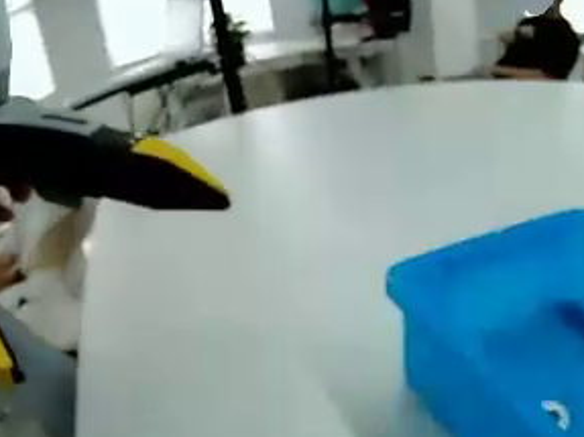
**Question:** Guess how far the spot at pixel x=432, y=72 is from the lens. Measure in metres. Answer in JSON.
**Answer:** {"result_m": 4.27}

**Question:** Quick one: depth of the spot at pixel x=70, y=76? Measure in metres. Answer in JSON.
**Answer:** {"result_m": 3.51}

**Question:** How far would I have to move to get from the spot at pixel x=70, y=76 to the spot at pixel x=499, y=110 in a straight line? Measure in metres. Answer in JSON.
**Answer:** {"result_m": 3.95}

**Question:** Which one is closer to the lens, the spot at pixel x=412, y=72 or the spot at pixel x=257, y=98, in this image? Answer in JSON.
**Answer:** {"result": "spot at pixel x=257, y=98"}

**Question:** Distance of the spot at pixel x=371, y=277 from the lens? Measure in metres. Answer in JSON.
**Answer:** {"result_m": 0.24}

